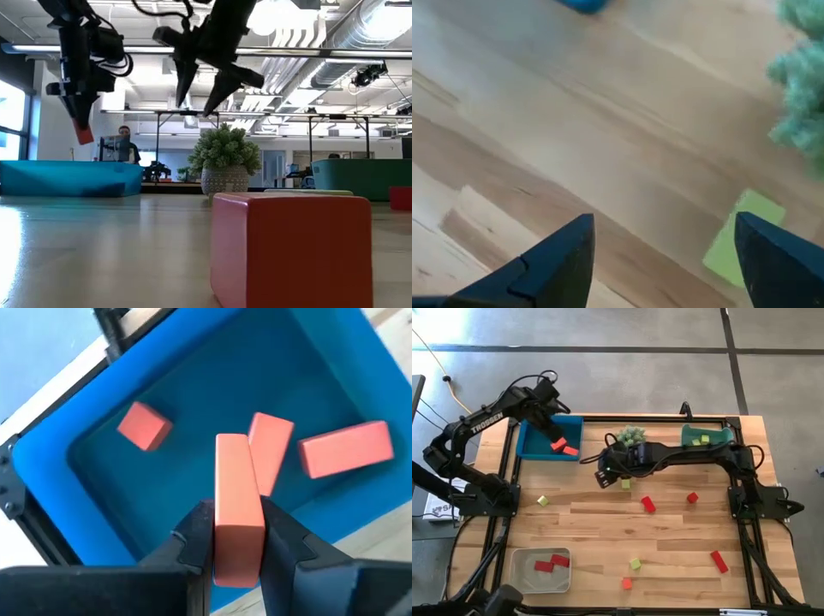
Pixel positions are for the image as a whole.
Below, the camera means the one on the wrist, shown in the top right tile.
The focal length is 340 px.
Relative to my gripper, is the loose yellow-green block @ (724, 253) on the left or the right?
Right

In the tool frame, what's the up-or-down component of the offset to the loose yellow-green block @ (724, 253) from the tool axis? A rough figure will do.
Down by 8 cm

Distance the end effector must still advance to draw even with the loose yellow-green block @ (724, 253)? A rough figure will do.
10 cm

